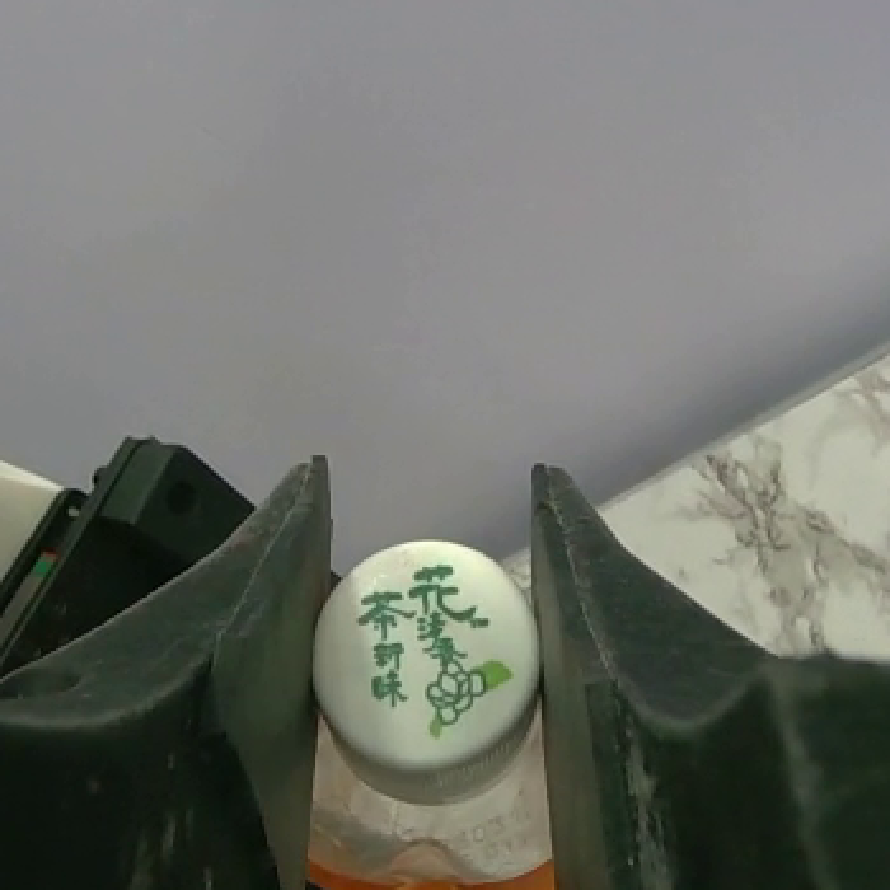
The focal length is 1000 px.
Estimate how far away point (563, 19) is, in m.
0.593
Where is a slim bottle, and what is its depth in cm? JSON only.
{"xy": [431, 835], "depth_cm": 15.2}
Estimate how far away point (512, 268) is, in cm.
67.2
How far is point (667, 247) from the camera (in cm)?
70.7
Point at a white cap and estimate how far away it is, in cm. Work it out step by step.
Pixel: (425, 634)
Opposite edges: (425, 542), (425, 802)
Span in the image = 802 - 542 = 260 px
Physical span: about 2.9 cm
Depth = focal length * physical span / span in the image = 1000 * 2.9 / 260 = 11.2 cm
